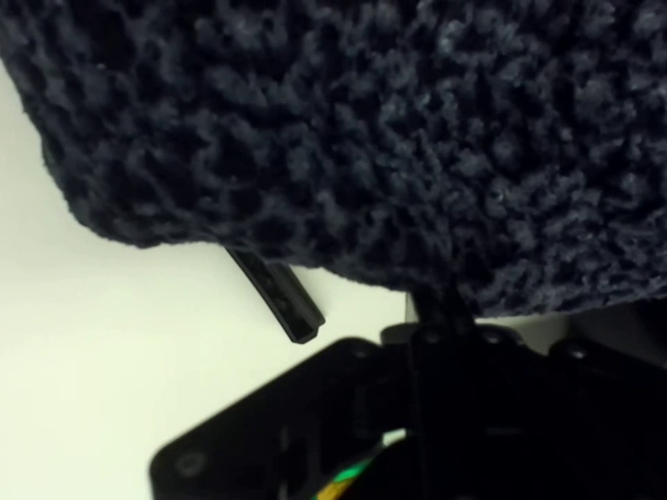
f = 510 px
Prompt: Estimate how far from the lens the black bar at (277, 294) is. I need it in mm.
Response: 249mm

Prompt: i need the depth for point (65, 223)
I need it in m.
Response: 0.249m

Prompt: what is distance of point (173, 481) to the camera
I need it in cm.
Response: 8.2cm

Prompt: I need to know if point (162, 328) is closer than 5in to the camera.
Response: no

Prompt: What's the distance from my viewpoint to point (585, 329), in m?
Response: 0.263m

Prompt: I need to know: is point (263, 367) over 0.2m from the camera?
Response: yes

